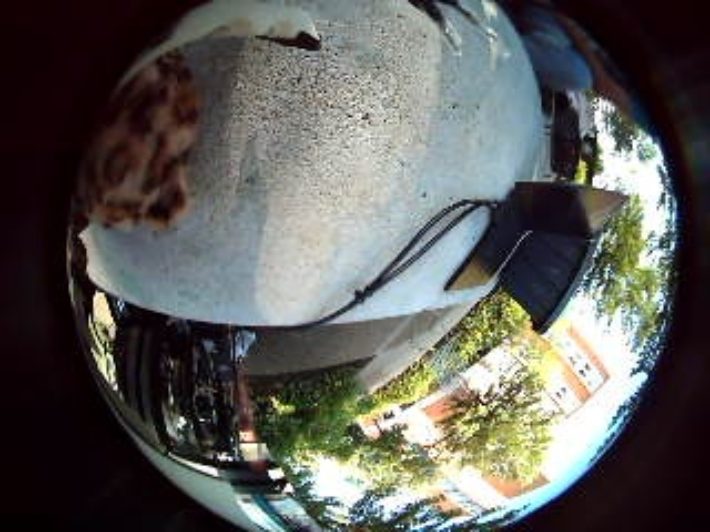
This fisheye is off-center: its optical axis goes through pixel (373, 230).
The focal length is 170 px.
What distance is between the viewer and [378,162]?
4.25 inches

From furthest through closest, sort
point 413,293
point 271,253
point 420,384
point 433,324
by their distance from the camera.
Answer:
point 420,384 > point 433,324 > point 413,293 > point 271,253

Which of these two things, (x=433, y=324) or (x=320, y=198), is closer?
(x=320, y=198)

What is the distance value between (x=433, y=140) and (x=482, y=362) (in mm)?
5558

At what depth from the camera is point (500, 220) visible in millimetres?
247

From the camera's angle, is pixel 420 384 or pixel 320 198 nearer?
pixel 320 198

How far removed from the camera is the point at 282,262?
0.118 m

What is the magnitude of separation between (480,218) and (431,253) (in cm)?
10.7

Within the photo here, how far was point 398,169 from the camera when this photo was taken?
0.388 feet

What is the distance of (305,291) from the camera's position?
14.5cm

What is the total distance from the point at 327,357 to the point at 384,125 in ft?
5.794

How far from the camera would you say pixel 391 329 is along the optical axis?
1.661 m

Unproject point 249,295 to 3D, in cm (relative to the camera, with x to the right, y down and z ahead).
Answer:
(-10.2, 4.2, 11.9)

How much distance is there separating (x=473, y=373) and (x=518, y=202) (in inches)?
217.00

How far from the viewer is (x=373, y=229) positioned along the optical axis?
0.462 ft

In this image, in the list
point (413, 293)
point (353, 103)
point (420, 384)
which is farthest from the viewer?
point (420, 384)

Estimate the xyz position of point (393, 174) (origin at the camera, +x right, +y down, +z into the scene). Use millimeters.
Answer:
(18, -54, 119)

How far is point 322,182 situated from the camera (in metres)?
0.099

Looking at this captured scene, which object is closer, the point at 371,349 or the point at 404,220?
the point at 404,220

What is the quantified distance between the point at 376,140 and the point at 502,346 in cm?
541.5

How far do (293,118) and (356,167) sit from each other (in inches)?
1.90

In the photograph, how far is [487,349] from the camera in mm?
3391

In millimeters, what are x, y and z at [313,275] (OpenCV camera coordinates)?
(-49, 26, 140)
